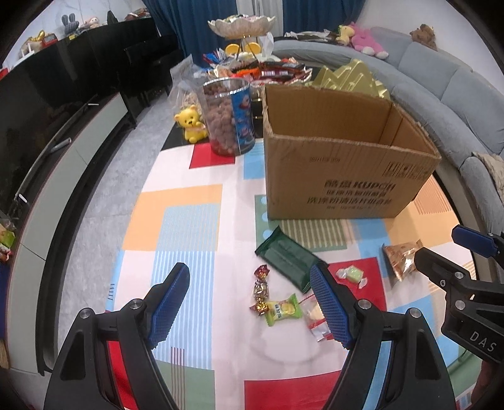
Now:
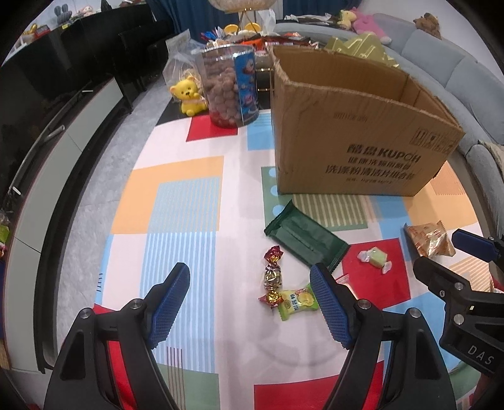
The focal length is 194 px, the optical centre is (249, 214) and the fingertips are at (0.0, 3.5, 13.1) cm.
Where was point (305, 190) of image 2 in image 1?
[291, 216]
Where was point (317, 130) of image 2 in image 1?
[296, 171]
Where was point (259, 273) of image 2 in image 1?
[249, 287]
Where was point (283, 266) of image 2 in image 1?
[269, 281]
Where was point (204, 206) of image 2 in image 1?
[205, 229]
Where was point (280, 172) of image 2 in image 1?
[269, 203]
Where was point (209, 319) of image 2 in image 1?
[207, 324]
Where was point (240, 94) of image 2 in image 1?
[237, 127]
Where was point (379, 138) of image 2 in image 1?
[353, 174]
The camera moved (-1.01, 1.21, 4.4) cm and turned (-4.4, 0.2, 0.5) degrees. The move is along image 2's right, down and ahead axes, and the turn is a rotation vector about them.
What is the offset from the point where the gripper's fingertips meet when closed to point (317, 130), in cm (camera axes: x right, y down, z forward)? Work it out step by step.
In image 1: (296, 171)
Lens distortion: too large to triangulate
Depth by eye ≈ 15.1 cm
Right of the camera ≈ 5.9 cm
Down from the camera ≈ -7.3 cm
From the fingertips = (right, down, depth) - fingertips = (5.9, -7.3, 15.1) - (0.0, 3.5, 13.1) = (5.9, -10.8, 2.0) cm
If I closed now, would that point be between the fingertips? no
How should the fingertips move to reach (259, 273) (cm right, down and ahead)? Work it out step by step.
In image 1: (249, 287)
Lens distortion: small
Without the rotation = (249, 287) rotated by (4.4, -0.2, -0.5) degrees = (249, 270)
Parallax in x = 249 - 259 = -10 px
Pixels from centre = 249 - 249 = 0 px
Depth = (focal length * move right - pixels from centre * move ahead) / parallax = (194 * (-1.01) - 0 * 4.4) / (-10) = (-195.94 - 0) / (-10) = -195.94 / (-10) = 19.6 cm
Right of the camera ≈ 1.0 cm
Down from the camera ≈ 6.2 cm
From the fingertips = (right, down, depth) - fingertips = (1.0, 6.2, 19.6) - (0.0, 3.5, 13.1) = (1.0, 2.7, 6.5) cm
If I closed now, would that point be between the fingertips? no
